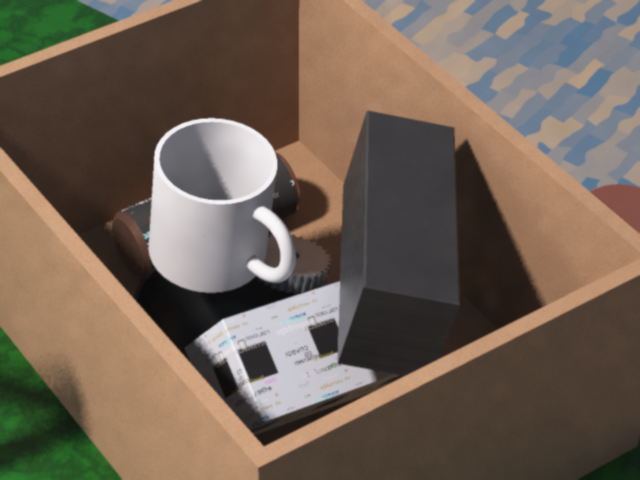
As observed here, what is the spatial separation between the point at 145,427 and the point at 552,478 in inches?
10.56

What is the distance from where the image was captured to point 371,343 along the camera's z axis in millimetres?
1218

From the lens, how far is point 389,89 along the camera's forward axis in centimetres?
139.4

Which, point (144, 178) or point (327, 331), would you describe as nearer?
point (327, 331)

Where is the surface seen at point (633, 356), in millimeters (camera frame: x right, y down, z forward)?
(198, 74, 1245)

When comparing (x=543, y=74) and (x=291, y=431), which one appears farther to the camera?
(x=543, y=74)

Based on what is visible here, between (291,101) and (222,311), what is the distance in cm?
20.1

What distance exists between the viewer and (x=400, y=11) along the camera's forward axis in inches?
108.55

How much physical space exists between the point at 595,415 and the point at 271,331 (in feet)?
0.703

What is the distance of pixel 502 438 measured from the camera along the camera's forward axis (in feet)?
3.969

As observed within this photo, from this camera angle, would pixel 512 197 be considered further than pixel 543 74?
No

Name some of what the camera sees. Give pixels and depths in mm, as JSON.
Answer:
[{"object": "mug", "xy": [213, 228], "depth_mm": 1285}]

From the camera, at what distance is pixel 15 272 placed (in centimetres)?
131.6

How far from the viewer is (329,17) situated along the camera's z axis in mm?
1428

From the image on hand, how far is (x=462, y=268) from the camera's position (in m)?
1.404

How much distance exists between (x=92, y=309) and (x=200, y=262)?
11.8 centimetres

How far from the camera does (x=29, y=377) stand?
1359mm

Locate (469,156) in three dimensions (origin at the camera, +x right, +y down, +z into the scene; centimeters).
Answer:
(10.1, -5.7, 133.6)
